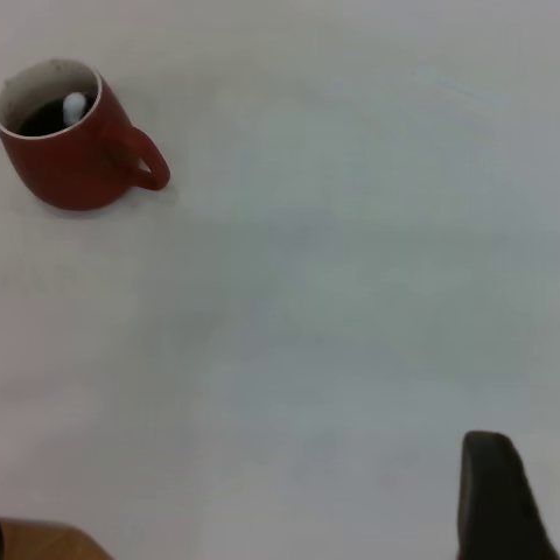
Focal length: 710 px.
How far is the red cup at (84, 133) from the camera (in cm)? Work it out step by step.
Actual span: about 9.4 cm
Edge pixels: (23, 180), (120, 107)
Apparent span = sqrt((120 - 23)^2 + (180 - 107)^2) = 121 px
Depth = focal length * actual span / apparent span = 710 * 9.4 / 121 = 55.2 cm
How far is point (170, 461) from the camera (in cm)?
48.1
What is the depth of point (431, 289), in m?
0.539
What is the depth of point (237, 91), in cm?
63.5
